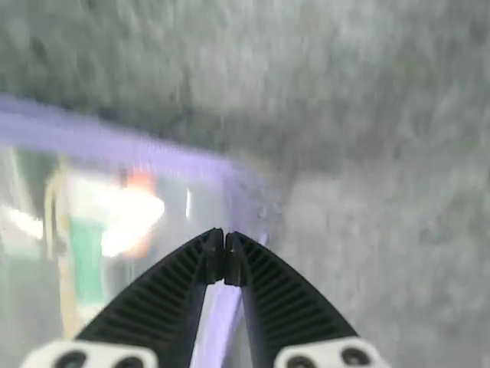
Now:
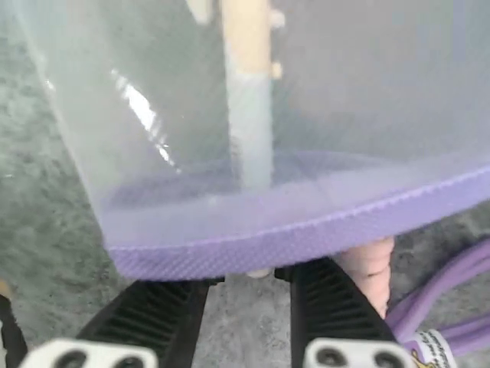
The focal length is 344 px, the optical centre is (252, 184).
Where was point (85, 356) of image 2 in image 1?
on the gripper
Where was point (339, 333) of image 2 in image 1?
on the gripper
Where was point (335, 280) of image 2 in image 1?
on the gripper
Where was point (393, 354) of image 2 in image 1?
on the gripper
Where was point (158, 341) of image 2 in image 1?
on the gripper
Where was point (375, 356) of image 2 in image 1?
on the gripper
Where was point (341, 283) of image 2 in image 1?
on the gripper
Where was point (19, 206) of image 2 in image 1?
out of view
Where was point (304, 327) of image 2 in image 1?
on the gripper
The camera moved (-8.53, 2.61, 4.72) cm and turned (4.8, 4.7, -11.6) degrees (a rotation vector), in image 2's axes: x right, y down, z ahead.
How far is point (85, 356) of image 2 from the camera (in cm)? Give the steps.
Match in image 1: it moves with the camera, so can't triangulate
Estimated depth ≈ 7.4 cm
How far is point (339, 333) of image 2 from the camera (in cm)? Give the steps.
Match in image 1: it moves with the camera, so can't triangulate
Estimated depth ≈ 8.5 cm
